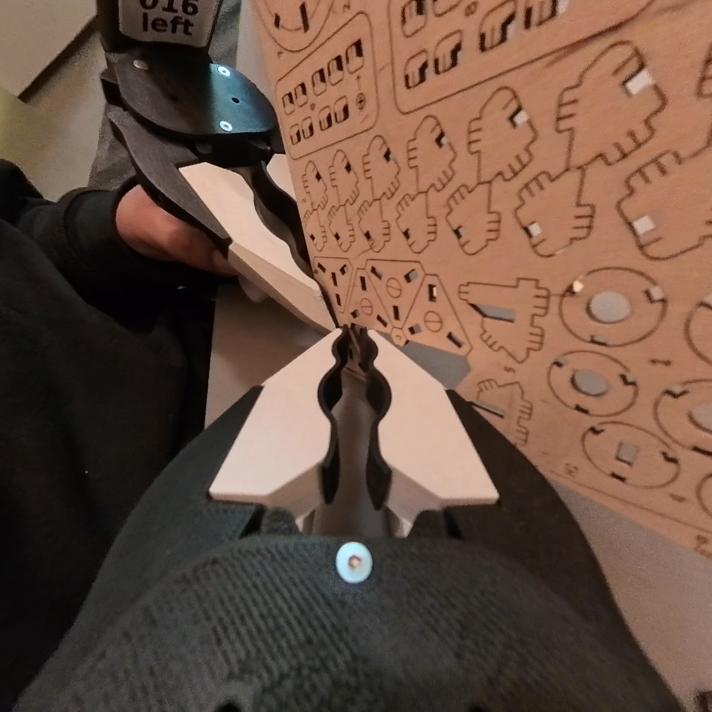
Judge whether the spot at pixel (x=635, y=531) lies more than 8 centimeters away from the camera. (yes/no) -> Yes
Depth of the spot at pixel (x=329, y=274) from the viewer (centimetres)? Number only. -> 14.4
How far into the scene is the spot at pixel (x=495, y=517), counting from the camera (centimetres)? Number only. -> 6.0
What's the depth to the spot at pixel (x=276, y=246) (centimetres)? Number only. -> 14.1
